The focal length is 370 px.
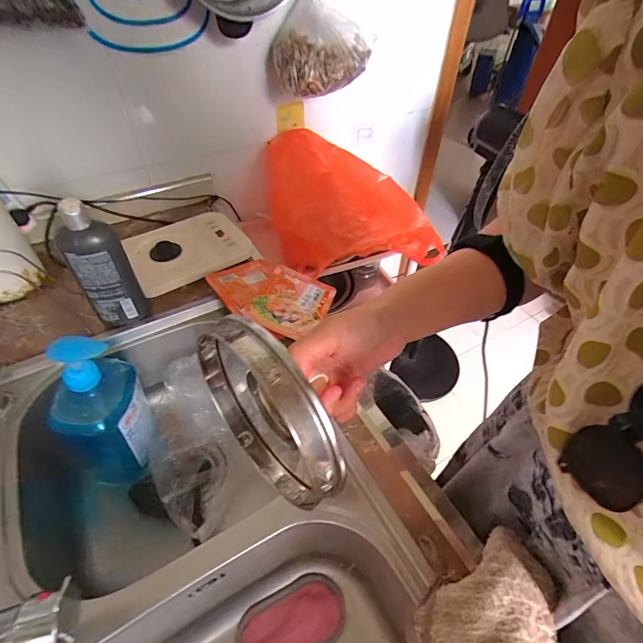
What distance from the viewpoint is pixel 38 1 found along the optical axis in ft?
1.609

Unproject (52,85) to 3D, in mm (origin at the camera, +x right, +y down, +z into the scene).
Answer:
(-468, -411, 649)

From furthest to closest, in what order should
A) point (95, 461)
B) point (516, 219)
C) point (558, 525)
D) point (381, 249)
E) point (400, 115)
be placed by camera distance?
point (400, 115), point (381, 249), point (95, 461), point (558, 525), point (516, 219)

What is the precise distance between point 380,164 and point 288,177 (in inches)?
15.72

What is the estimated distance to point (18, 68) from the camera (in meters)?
0.591

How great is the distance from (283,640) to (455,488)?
29.0cm

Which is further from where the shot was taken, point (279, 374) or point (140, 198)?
point (140, 198)

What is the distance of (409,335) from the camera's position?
32.2 cm

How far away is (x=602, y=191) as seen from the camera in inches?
8.08

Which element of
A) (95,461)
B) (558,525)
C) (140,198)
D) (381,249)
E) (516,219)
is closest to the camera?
(516,219)

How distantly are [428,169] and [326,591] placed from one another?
1156 mm

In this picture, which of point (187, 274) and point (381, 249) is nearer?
point (187, 274)

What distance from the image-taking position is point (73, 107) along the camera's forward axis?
0.741 meters

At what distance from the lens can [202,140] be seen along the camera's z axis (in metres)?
1.047

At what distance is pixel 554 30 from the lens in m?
1.229

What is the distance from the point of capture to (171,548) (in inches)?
21.46

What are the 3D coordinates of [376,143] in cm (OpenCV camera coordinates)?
(15.3, -49.7, 104.2)

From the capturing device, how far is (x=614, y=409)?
24.1 cm

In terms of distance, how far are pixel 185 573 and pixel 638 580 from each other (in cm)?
38.6

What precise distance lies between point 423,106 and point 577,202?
0.959m

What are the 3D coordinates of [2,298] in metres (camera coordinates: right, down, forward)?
(-0.539, -0.039, 0.631)

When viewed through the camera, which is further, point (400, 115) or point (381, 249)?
point (400, 115)

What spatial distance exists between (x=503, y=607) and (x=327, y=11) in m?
0.913
